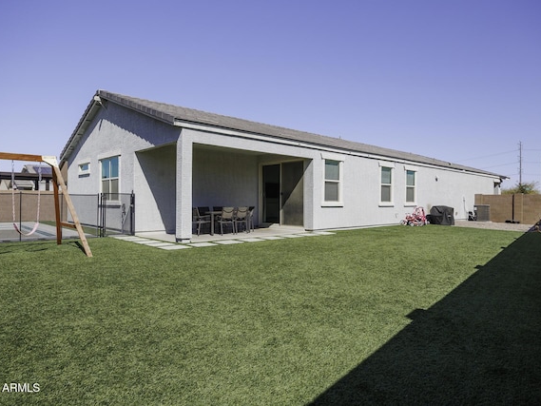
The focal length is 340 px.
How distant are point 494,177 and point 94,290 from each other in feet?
89.2

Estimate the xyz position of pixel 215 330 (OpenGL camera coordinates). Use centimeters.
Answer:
(-49, -113, -301)

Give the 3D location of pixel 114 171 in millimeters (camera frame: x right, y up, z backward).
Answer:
(-5676, 1143, -12435)

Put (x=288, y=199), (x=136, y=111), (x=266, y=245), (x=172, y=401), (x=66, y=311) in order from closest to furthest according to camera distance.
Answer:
(x=172, y=401) → (x=66, y=311) → (x=266, y=245) → (x=136, y=111) → (x=288, y=199)

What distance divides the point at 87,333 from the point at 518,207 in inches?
858

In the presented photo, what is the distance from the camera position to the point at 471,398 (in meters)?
1.93

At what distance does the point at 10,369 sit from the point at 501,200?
2270 centimetres

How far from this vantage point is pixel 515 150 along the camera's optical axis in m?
49.6

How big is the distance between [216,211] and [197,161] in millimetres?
2159

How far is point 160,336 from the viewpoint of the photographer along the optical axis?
2887mm

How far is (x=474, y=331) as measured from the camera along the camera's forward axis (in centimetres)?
296

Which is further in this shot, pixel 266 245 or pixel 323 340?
pixel 266 245

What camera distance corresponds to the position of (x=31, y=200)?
18886mm

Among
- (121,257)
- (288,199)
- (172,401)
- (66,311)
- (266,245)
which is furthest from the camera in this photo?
(288,199)

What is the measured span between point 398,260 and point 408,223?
978cm

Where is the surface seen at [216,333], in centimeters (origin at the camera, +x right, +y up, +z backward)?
(-47, -113, -295)

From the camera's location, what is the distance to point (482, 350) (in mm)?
2572

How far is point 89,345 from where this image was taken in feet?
8.88

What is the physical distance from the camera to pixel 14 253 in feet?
23.6

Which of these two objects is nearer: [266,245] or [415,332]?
[415,332]

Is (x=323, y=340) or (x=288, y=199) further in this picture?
(x=288, y=199)

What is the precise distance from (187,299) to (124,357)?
4.79ft

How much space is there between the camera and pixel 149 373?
2247mm
